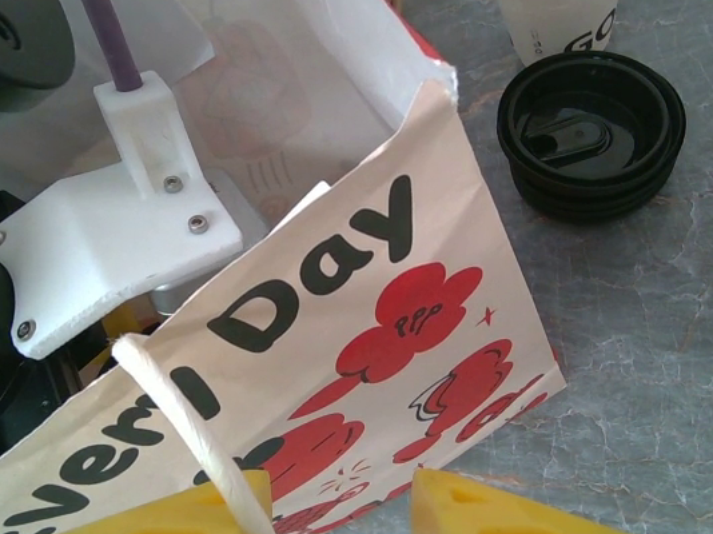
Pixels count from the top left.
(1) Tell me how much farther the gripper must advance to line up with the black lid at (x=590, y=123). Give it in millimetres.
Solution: 233 mm
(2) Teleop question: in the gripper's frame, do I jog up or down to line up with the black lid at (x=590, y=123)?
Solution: up
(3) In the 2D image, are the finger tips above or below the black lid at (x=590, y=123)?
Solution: below
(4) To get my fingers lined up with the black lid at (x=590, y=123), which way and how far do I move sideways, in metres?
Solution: right by 0.140 m
